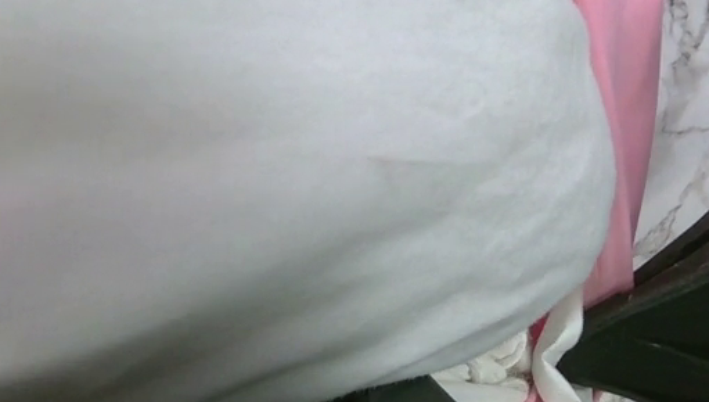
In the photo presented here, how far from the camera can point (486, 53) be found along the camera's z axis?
9.1 centimetres

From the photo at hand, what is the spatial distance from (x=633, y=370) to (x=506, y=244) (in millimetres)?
117

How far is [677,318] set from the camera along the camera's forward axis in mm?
165

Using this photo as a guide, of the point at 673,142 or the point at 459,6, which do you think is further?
the point at 673,142

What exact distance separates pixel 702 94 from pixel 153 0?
30.3 cm

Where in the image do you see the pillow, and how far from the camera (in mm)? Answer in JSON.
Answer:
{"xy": [179, 147], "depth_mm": 75}

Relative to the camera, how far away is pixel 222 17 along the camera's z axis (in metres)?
0.078

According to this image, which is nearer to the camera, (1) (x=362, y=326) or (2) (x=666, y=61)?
(1) (x=362, y=326)

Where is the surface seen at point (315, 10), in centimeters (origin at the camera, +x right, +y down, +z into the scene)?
(-0.5, -2.5, 8.2)

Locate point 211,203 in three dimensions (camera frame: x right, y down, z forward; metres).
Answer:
(-0.018, 0.000, 0.075)

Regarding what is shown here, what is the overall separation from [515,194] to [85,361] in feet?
0.216

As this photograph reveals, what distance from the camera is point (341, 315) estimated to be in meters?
0.083

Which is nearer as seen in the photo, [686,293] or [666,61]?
[686,293]

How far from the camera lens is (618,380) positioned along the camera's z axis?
0.612ft

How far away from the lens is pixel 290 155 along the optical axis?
0.255 feet

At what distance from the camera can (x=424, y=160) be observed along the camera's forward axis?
8.5 cm

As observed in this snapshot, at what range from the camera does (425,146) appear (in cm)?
8.5
